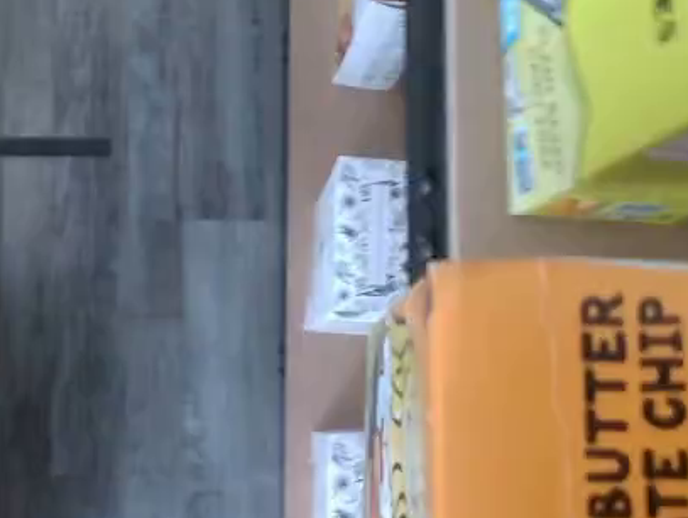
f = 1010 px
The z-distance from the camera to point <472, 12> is 30.4 cm.
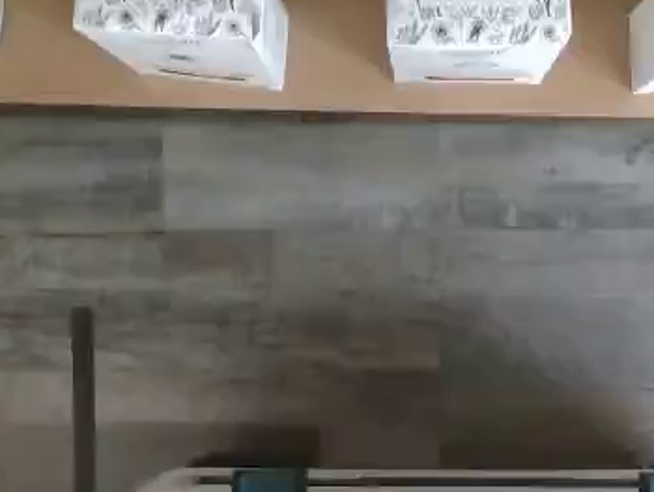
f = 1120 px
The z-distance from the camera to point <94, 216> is 101.3 cm.
